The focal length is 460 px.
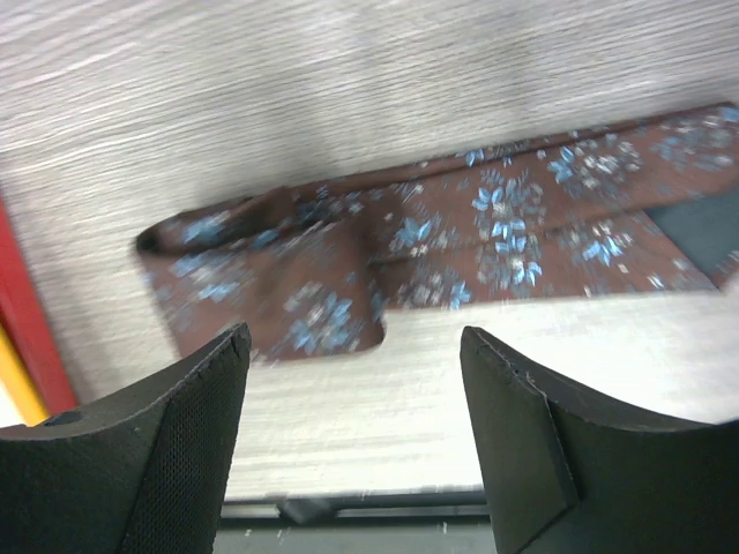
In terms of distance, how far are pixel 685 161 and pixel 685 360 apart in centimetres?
9.8

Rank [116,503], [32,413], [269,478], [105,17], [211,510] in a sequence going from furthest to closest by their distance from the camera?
[269,478] → [32,413] → [105,17] → [211,510] → [116,503]

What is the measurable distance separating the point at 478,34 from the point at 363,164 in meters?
0.07

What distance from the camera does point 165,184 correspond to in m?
0.22

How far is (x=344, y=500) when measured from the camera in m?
0.28

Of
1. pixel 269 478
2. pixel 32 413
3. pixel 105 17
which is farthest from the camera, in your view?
pixel 269 478

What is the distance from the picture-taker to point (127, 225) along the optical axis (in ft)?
0.77

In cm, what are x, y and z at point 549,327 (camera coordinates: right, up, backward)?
(8.7, -2.3, -22.0)

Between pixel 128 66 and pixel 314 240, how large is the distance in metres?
0.13

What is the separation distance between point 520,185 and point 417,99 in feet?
0.19

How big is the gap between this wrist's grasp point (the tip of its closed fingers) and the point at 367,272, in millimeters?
37

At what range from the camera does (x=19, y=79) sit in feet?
0.71

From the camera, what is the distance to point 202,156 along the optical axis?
0.22 m

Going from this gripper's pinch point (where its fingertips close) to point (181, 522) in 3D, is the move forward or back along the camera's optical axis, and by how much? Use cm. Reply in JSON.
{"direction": "back", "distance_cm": 6.0}

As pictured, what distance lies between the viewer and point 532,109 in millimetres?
188

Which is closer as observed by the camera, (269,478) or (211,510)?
(211,510)

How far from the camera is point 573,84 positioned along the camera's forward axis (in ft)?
0.60

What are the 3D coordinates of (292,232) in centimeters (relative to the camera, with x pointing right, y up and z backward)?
(-3.0, 1.8, -17.6)

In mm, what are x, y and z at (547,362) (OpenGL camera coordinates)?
(89, -42, -226)

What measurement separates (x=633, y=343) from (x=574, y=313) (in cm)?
3.2

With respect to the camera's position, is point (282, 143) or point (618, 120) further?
point (282, 143)

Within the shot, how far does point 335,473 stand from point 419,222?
163 mm

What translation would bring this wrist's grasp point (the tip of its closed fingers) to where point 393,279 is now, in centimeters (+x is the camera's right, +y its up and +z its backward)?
(1.4, 1.8, -6.4)

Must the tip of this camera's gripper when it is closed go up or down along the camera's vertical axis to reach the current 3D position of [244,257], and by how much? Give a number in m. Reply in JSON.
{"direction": "up", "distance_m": 0.026}

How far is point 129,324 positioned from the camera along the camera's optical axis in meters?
0.26

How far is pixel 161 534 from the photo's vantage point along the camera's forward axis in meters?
0.08
